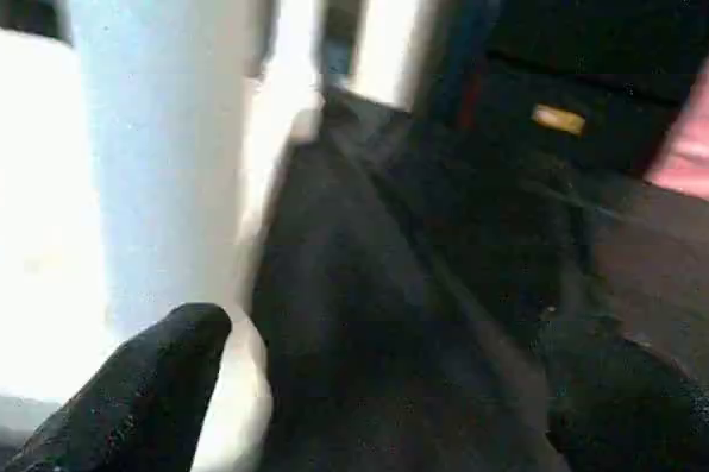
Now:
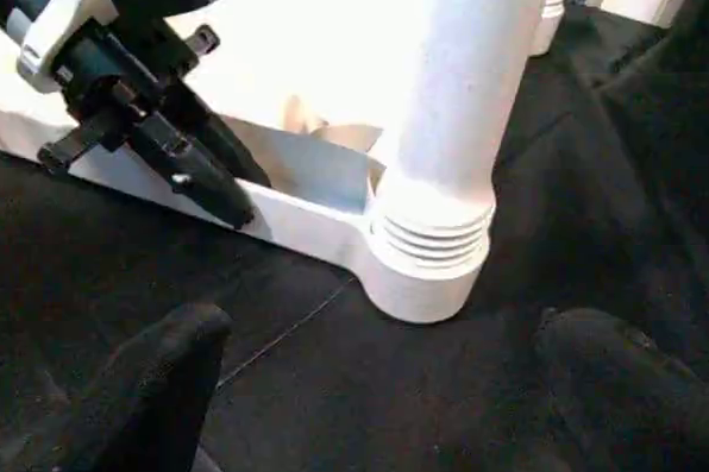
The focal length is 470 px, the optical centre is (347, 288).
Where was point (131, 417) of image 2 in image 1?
on the gripper
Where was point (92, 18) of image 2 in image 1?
out of view
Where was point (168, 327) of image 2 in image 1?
on the gripper
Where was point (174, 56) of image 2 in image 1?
out of view
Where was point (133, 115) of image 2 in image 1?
out of view
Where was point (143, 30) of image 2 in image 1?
out of view
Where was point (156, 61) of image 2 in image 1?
out of view
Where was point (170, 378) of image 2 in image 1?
on the gripper
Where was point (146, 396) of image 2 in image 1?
on the gripper
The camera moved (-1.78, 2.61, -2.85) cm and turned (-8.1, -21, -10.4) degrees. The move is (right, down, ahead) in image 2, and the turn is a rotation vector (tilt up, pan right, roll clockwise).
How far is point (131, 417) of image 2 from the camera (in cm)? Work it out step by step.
In image 1: it moves with the camera, so can't triangulate
Depth: about 6.3 cm
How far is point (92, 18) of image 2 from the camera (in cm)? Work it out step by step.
In image 1: out of view, so can't triangulate
Depth: about 19.4 cm
